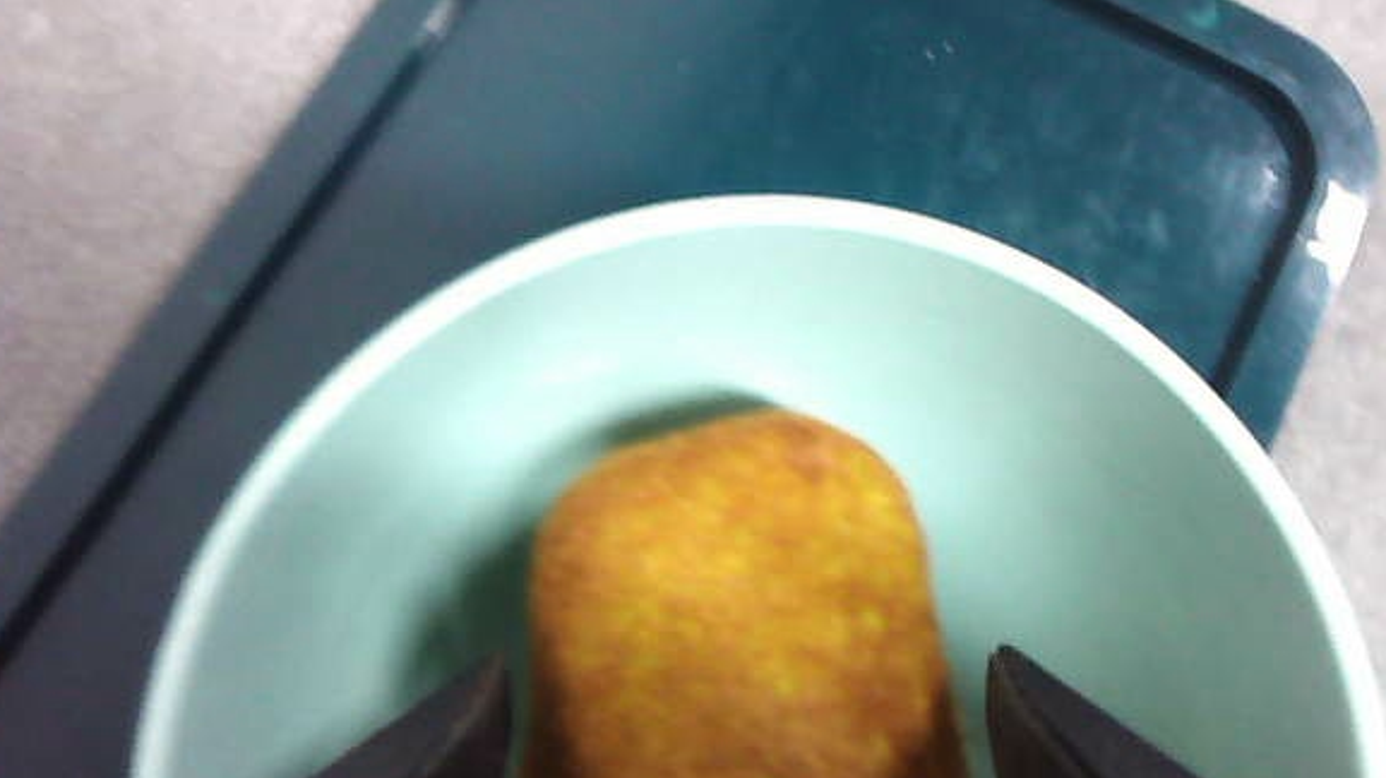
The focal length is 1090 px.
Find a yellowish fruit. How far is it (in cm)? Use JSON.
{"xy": [741, 695], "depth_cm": 11.7}
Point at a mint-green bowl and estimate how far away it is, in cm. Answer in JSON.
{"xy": [1118, 467], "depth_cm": 13.2}
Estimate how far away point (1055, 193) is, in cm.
18.6
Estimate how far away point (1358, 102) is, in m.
0.19
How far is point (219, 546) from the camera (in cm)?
10.5
